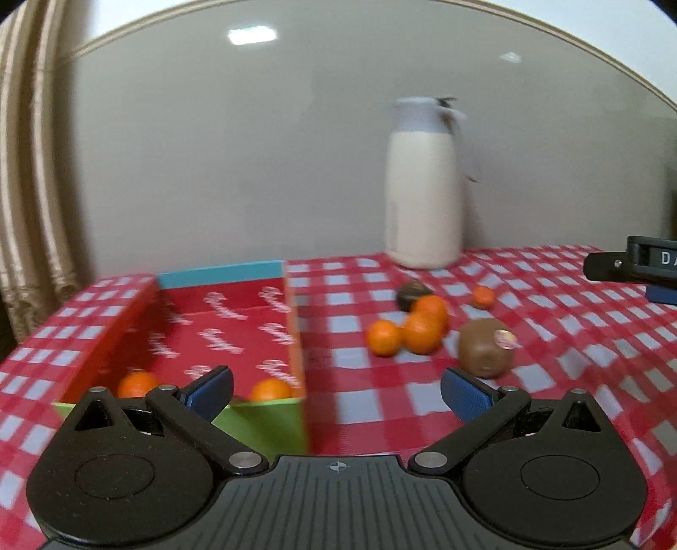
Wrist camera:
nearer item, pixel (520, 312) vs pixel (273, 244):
Pixel (520, 312).
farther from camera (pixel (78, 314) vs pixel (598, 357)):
Pixel (78, 314).
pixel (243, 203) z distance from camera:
52.4 cm.
